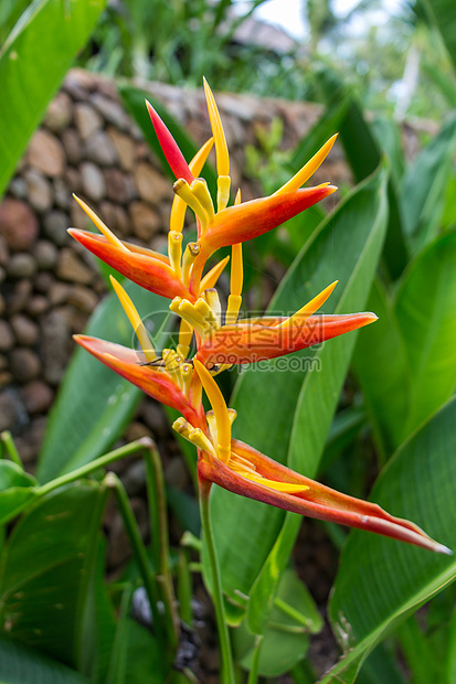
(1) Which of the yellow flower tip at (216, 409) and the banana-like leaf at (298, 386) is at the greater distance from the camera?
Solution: the banana-like leaf
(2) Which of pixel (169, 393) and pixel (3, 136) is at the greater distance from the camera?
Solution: pixel (3, 136)
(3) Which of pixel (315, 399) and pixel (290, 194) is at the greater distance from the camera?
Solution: pixel (315, 399)
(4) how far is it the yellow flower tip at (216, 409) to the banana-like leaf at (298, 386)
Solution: about 9.9 in
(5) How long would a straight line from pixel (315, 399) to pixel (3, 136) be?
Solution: about 18.4 in
